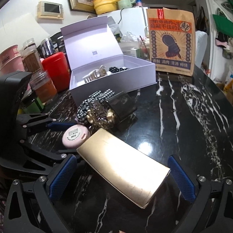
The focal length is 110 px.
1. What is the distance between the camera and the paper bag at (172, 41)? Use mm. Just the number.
257
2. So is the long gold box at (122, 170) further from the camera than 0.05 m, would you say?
yes
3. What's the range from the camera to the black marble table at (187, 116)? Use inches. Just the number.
6.9
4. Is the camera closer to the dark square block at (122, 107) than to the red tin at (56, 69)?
yes
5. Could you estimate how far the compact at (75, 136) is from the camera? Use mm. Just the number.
164
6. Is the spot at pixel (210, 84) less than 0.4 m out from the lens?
yes
